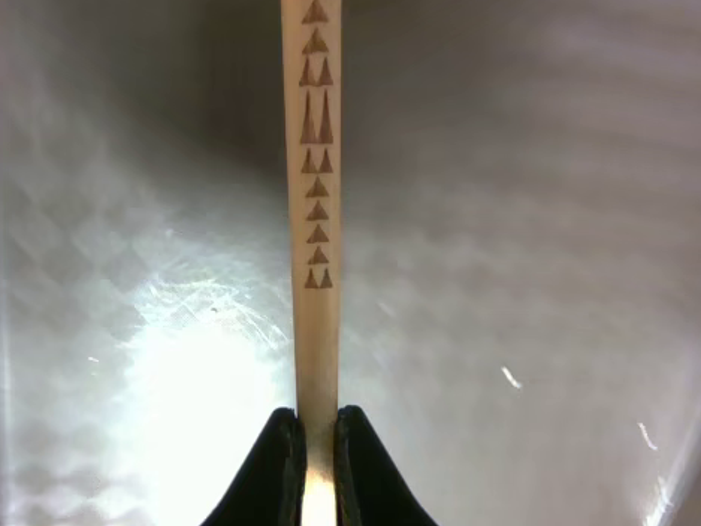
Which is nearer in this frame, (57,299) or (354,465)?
(354,465)

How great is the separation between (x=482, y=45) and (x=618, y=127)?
56mm

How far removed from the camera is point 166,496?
0.174m

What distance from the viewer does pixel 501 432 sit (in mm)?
198

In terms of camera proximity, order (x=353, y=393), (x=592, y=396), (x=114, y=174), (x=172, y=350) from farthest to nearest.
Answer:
(x=592, y=396)
(x=353, y=393)
(x=172, y=350)
(x=114, y=174)

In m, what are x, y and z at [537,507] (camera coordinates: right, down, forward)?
(0.080, 0.105, 0.215)

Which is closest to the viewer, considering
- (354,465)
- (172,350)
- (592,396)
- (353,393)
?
(354,465)

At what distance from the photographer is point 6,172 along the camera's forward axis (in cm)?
13.1

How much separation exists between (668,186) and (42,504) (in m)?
0.251

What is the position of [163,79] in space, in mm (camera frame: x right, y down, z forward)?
(-53, -52, 134)

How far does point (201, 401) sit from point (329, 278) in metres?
0.111

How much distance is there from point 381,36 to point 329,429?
113mm

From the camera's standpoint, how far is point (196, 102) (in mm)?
138

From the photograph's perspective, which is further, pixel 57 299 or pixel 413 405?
pixel 413 405

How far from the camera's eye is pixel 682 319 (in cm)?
20.0

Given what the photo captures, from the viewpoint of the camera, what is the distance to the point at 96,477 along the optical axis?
0.165 metres

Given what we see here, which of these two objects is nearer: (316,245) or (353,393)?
(316,245)

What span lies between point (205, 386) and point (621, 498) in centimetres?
18.9

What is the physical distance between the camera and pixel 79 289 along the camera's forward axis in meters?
0.145

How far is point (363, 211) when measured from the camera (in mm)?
159

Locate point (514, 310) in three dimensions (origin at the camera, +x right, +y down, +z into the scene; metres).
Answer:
(0.059, 0.017, 0.183)

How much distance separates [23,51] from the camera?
0.123m
